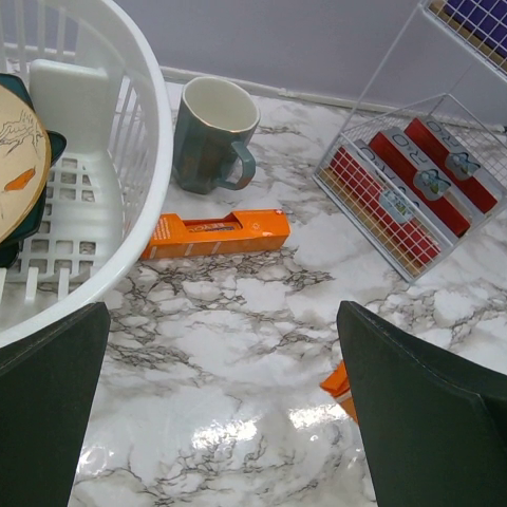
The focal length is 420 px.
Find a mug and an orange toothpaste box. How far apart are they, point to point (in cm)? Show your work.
Mug: at (204, 142), depth ≈ 41.6 cm
Orange toothpaste box: at (248, 229), depth ≈ 44.6 cm
Gap across the image ≈ 9.7 cm
Depth gap = 44.6 - 41.6 = 3.0 cm
Total distance = √(gap across the image² + depth gap²) = √(9.7² + 3.0²) = 10.2 cm
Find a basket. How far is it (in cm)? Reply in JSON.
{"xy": [86, 63], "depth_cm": 40.8}
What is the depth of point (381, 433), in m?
0.105
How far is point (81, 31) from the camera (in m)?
0.392
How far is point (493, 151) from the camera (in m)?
0.799
